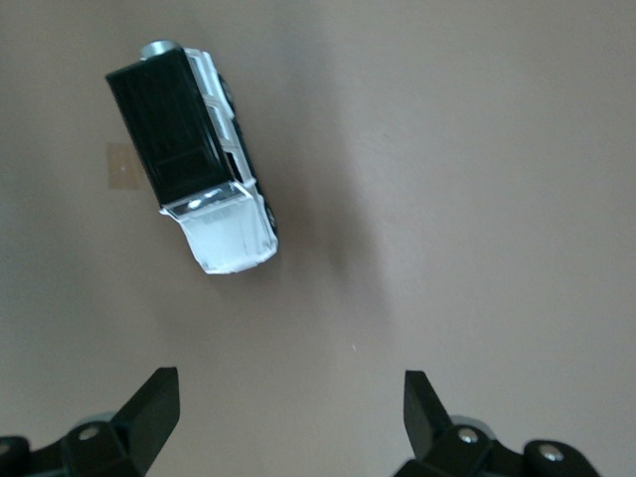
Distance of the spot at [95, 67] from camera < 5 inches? no
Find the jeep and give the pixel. [194, 164]
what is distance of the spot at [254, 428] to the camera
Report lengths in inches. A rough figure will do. around 11 inches
